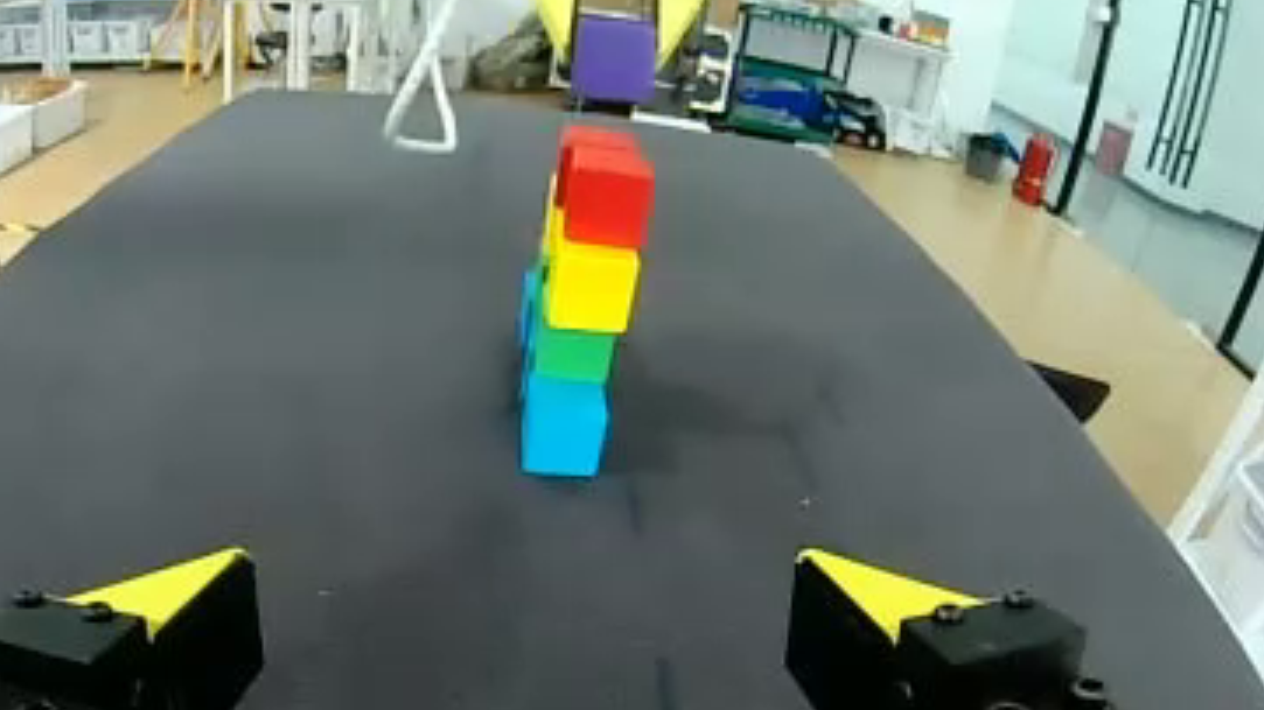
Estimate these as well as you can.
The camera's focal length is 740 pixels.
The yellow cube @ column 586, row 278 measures 3.3 cm across.
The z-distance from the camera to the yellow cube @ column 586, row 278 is 27.7 cm.
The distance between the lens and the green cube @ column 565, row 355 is 28.8 cm.
